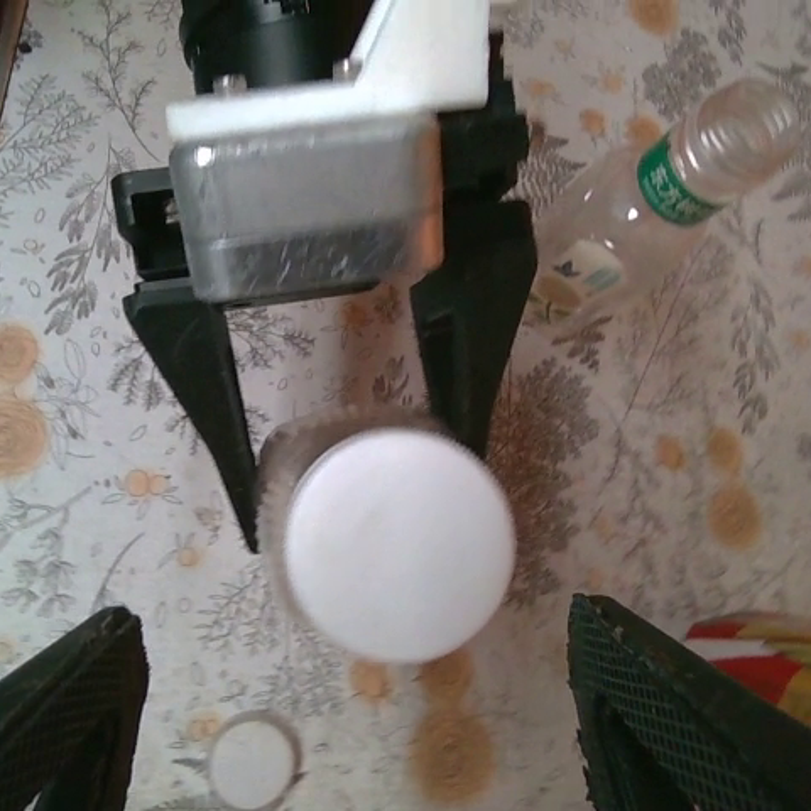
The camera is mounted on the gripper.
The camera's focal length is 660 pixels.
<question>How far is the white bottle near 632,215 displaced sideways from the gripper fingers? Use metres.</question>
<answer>right by 0.123 m</answer>
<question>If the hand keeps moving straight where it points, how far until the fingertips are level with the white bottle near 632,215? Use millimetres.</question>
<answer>222 mm</answer>
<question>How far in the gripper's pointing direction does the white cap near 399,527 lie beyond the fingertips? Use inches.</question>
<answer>0.7 in</answer>
